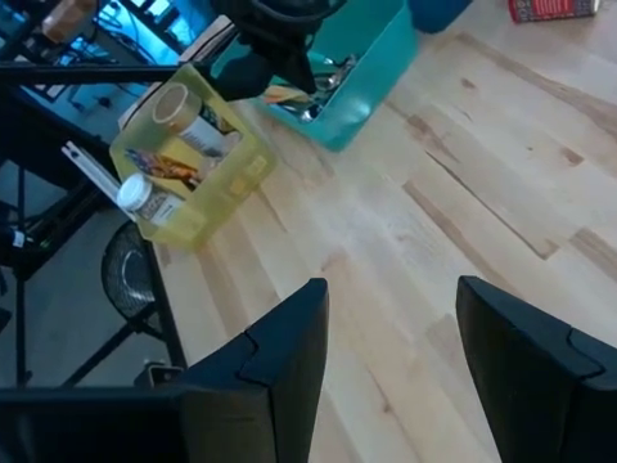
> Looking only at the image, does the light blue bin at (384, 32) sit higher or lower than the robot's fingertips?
higher
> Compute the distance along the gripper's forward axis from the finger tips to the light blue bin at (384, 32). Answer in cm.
39.6 centimetres
